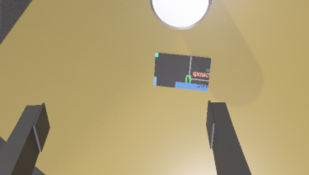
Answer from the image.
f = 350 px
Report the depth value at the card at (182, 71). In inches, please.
It's about 21.5 inches away.
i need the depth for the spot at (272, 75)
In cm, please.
It's roughly 52.6 centimetres from the lens.
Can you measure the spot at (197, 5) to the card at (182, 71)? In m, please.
I get 0.160 metres.
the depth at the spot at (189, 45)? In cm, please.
Maybe 53.2 centimetres.
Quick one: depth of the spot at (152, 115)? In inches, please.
22.9 inches or so.
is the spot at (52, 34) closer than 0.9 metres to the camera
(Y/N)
Y
